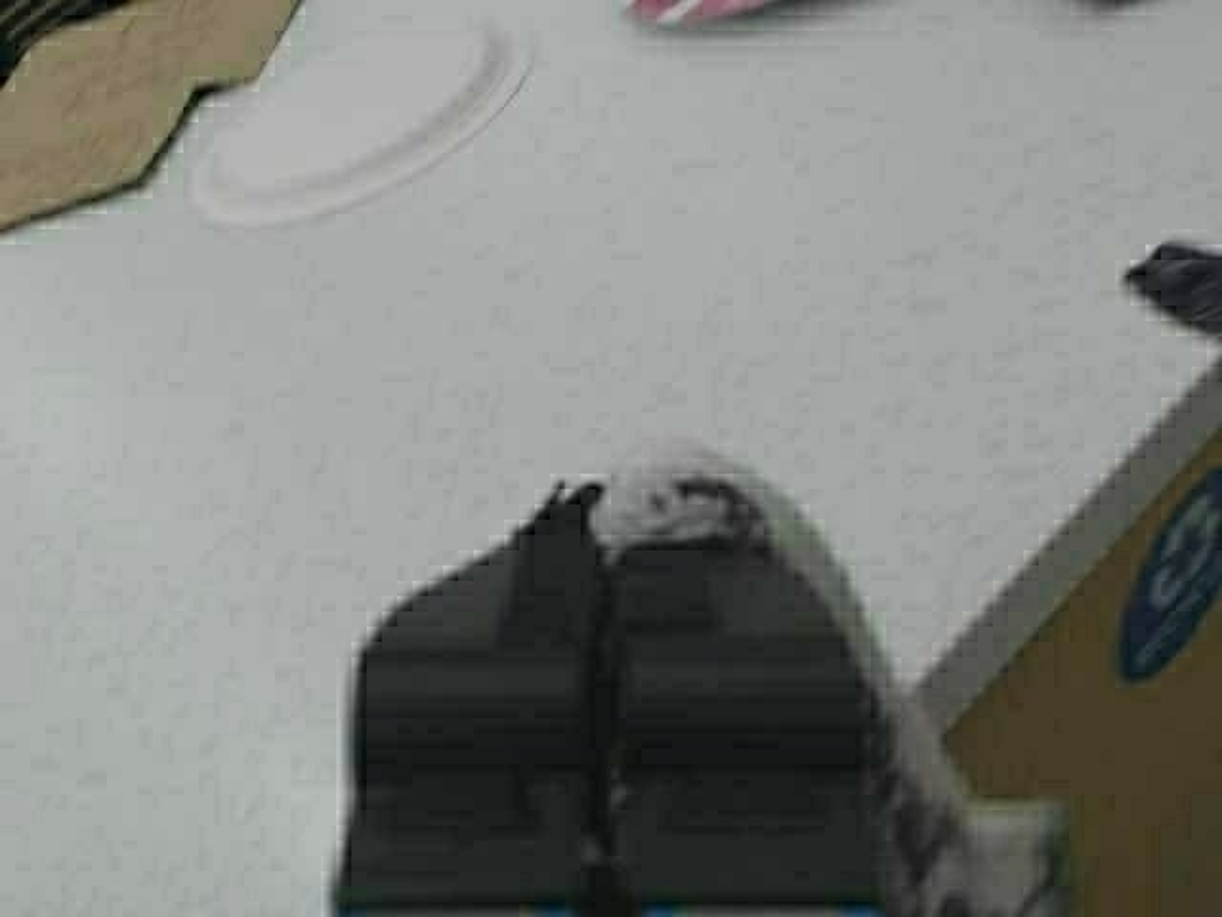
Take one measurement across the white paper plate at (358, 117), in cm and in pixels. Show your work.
Real span ≈ 20.5 cm
Opposite edges: (195, 198), (517, 40)
Span in pixels = √((517 - 195)² + (198 - 40)²) = 359 px
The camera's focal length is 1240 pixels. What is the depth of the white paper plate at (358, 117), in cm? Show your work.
Distance from the camera = focal length × real span / span in pixels = 1240 × 20.5 / 359 = 70.8 cm
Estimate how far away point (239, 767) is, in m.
0.376
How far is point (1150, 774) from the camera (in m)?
0.538
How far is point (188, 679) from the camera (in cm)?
41.2
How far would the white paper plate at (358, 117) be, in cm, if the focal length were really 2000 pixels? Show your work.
Distance from the camera = focal length × real span / span in pixels = 2000 × 20.5 / 359 = 114.2 cm
